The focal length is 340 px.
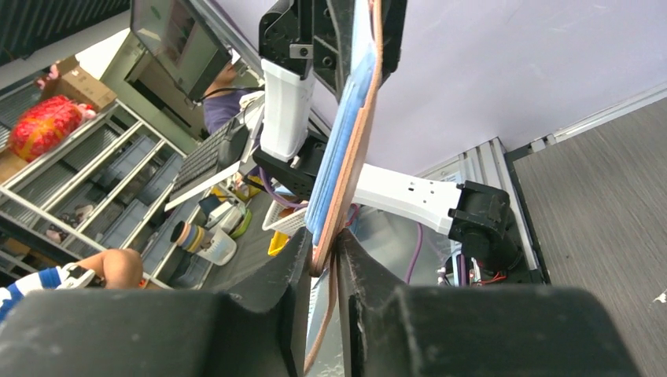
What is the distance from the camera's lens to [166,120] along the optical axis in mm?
4170

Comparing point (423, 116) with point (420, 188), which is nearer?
point (420, 188)

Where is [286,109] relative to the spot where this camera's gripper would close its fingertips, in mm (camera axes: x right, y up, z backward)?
(-50, 122, -275)

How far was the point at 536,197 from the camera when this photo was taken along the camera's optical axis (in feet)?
1.858

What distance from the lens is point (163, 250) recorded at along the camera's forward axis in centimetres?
352.5

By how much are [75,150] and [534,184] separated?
4175 millimetres

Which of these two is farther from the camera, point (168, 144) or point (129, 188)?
point (168, 144)

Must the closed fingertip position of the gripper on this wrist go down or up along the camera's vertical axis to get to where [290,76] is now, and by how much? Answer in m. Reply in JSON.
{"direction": "up", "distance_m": 0.146}

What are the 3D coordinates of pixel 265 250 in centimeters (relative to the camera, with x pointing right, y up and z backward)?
(-58.6, -52.8, -312.9)

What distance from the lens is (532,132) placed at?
0.708m

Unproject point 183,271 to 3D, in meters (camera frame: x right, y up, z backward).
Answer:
(-1.557, -0.842, -3.621)

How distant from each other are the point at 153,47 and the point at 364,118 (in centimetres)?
76.4

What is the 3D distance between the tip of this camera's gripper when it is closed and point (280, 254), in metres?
0.044

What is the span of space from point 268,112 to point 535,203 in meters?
0.453

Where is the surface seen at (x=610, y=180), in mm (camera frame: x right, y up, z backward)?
(415, 18, -496)

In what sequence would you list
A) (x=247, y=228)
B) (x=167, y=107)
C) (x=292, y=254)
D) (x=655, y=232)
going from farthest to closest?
1. (x=167, y=107)
2. (x=247, y=228)
3. (x=655, y=232)
4. (x=292, y=254)

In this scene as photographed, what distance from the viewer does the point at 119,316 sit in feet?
0.105

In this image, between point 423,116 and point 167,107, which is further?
point 167,107

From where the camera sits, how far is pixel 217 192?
13.721 feet

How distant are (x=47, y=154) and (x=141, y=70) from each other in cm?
156.6

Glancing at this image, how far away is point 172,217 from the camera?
3.769 metres

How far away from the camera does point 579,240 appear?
472 mm

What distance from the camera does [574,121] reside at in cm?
67.3

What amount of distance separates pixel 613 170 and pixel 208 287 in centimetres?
358.1

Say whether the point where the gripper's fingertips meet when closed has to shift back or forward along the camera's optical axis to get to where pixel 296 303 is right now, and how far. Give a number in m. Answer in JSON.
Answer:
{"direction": "back", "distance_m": 0.071}

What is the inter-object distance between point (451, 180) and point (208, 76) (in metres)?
0.539

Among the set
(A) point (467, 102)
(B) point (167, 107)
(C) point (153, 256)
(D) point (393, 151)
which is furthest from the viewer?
(B) point (167, 107)
